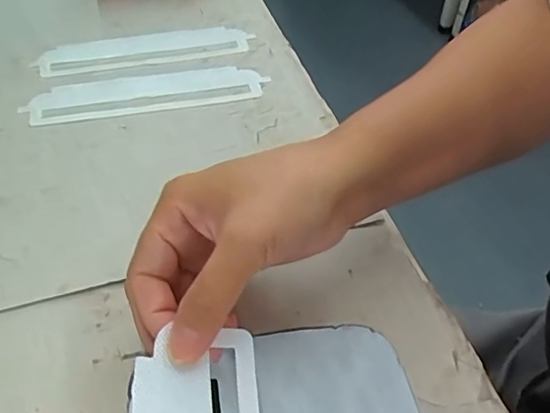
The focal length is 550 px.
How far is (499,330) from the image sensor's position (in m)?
0.441

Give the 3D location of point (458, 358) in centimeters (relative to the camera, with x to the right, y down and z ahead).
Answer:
(8.8, 7.3, 27.0)

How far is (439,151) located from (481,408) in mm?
126

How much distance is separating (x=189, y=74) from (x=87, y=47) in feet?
0.319

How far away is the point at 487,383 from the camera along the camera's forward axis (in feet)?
0.855

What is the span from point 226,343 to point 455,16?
5.936 ft

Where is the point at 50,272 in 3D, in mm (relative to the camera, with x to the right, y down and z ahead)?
(-125, 37, 299)

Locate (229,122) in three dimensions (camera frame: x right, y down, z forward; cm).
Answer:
(-3.3, -6.1, 39.8)

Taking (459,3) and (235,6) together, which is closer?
(235,6)

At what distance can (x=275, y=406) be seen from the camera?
251 millimetres

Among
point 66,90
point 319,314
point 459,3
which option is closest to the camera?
point 319,314

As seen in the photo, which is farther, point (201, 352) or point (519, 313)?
point (519, 313)

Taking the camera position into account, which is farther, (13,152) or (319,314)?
(13,152)

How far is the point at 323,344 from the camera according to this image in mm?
275

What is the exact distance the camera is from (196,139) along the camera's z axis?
1.256 feet

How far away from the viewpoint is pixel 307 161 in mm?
243

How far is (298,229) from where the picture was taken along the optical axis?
0.760ft

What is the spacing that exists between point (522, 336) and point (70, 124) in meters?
0.380

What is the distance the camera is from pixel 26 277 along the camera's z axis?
297 mm

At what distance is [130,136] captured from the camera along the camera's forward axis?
0.386m

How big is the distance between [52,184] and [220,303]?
7.33 inches

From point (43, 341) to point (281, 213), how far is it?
0.145 meters

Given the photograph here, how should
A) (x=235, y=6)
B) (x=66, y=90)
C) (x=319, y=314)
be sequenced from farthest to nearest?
1. (x=235, y=6)
2. (x=66, y=90)
3. (x=319, y=314)
